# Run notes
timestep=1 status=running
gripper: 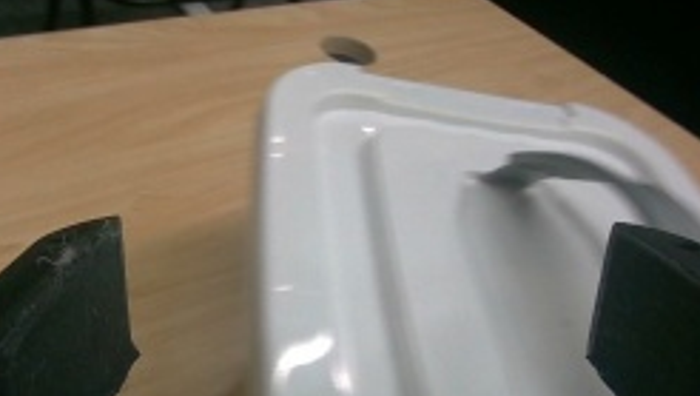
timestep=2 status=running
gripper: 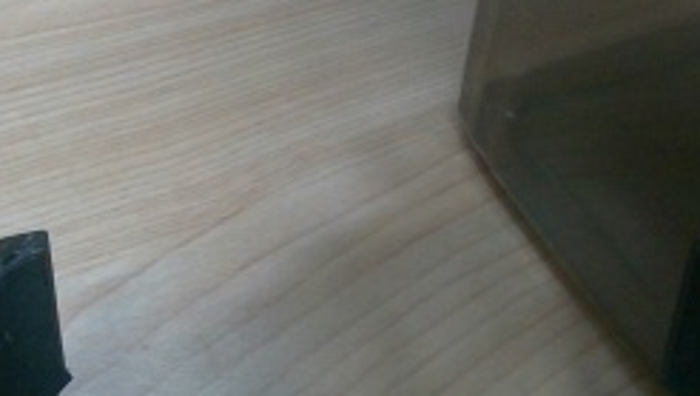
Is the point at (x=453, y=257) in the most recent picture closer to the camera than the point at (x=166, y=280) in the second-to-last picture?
Yes

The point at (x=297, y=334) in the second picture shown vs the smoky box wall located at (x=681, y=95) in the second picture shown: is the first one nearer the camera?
No

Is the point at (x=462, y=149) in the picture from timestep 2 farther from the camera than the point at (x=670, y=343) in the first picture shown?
Yes

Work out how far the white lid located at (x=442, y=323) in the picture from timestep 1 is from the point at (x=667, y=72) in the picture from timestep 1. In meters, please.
0.972 m

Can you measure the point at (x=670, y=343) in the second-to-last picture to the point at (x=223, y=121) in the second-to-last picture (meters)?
0.372 m

